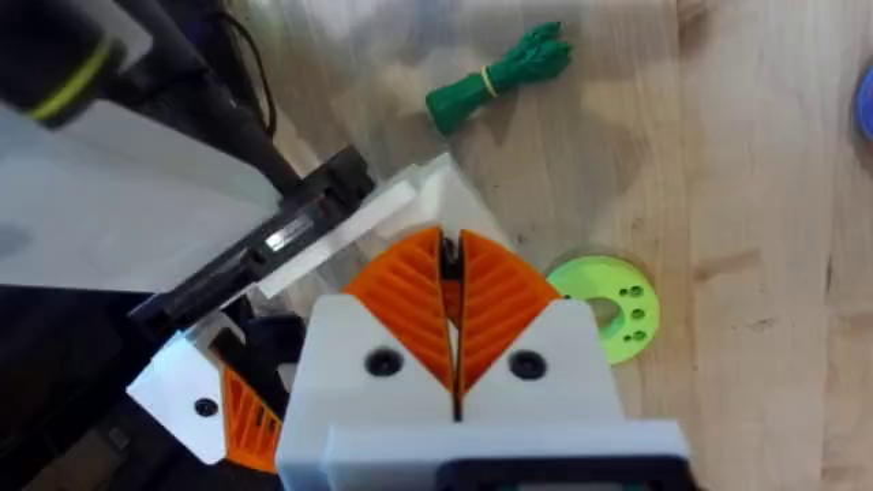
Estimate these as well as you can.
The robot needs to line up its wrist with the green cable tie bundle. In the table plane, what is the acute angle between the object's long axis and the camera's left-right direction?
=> 29 degrees
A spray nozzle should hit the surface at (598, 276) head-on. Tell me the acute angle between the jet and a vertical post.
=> 7 degrees
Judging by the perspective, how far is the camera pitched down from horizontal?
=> 66 degrees
